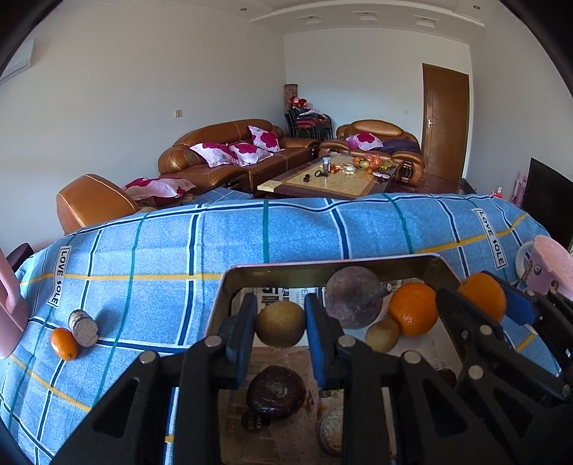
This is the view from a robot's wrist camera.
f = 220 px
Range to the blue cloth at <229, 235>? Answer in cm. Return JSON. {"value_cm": 22.4}
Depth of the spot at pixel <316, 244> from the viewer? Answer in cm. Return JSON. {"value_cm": 21.5}
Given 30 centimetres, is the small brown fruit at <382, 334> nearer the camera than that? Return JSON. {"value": true}
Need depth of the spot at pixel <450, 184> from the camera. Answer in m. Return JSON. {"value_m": 2.866}
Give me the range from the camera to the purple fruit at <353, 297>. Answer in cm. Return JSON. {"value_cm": 14.7}
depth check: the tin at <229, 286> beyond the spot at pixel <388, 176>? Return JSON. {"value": false}
